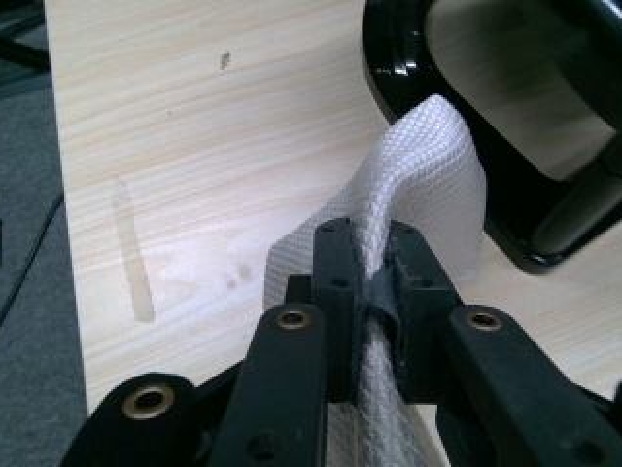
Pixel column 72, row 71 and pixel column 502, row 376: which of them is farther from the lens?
Pixel column 72, row 71.
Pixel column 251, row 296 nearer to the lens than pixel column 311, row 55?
Yes.
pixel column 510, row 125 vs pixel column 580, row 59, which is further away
Pixel column 510, row 125.
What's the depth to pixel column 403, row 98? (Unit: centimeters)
Approx. 22.5 cm.
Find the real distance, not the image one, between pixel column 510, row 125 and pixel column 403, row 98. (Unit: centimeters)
Approx. 6.7 cm.
